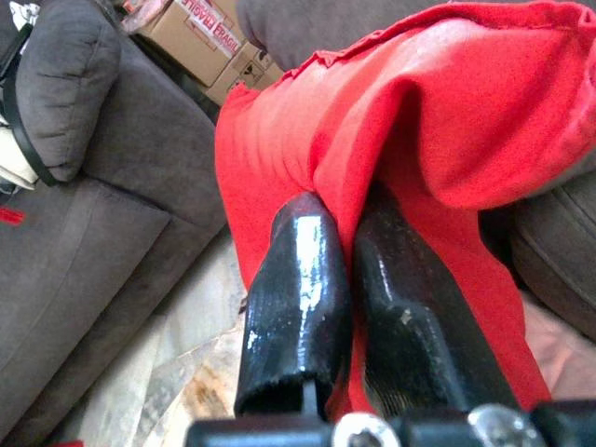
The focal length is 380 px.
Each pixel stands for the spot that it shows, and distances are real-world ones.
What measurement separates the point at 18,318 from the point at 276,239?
985 millimetres

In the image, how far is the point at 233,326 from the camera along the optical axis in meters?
0.916

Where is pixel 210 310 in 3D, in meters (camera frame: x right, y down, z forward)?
(-0.223, 0.239, 0.982)

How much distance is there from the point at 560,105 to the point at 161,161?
79.6 centimetres

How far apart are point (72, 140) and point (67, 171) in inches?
2.84

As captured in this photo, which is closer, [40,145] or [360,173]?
[360,173]

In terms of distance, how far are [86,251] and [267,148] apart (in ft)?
2.611

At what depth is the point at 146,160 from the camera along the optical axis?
0.772 m

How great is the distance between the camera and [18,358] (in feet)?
2.833

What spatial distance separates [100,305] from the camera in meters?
0.886

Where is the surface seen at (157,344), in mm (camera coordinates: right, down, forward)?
(-391, 353, 1062)

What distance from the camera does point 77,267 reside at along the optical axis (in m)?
0.802

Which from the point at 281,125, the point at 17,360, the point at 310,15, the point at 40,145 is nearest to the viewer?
the point at 281,125

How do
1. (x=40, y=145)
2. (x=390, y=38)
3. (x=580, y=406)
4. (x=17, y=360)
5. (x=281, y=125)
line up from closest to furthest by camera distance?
(x=580, y=406), (x=390, y=38), (x=281, y=125), (x=40, y=145), (x=17, y=360)

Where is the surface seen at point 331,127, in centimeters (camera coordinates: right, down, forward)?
(0.8, -2.1, 8.5)

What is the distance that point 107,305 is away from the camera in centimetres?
91.5

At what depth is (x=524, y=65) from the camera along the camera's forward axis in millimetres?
67

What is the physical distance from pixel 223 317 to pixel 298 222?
92.6 centimetres

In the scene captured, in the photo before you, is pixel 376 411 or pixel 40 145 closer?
pixel 376 411

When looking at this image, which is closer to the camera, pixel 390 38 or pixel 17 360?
pixel 390 38

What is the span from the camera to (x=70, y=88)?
24.02 inches

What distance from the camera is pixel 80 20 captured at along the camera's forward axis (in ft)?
2.055
